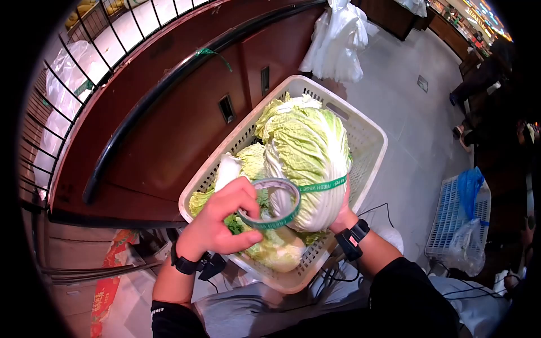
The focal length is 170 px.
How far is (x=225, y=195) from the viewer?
212mm

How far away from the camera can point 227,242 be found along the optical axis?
197 mm

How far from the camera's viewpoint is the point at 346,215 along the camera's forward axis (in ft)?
1.144

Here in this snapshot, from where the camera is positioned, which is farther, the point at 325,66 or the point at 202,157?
the point at 325,66

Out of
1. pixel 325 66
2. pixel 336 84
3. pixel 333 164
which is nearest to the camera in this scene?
pixel 333 164

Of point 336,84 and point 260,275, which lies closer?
point 260,275

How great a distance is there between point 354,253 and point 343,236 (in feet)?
0.155

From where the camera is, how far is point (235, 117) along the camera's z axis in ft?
1.513

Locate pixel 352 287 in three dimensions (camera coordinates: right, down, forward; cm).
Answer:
(18.8, 31.6, 36.3)

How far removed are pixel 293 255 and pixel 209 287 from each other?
52.8 centimetres

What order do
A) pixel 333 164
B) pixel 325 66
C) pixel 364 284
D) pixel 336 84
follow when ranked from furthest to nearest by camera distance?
pixel 336 84, pixel 325 66, pixel 364 284, pixel 333 164

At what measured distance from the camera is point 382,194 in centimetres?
85.1

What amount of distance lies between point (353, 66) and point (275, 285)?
2.609ft

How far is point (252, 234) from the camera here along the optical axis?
0.193 metres

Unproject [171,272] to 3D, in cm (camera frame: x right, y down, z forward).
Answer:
(-19.8, 18.1, 21.9)

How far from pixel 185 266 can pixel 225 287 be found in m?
0.584

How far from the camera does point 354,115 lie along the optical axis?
0.556 metres

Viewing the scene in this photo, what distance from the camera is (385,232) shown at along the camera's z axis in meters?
0.385

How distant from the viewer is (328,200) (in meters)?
0.248

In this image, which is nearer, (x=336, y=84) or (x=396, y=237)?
(x=396, y=237)

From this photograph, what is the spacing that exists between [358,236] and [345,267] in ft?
0.524

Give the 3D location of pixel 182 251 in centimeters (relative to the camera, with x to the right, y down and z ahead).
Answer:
(-16.3, 13.1, 22.2)

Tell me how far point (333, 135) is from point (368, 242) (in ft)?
0.821
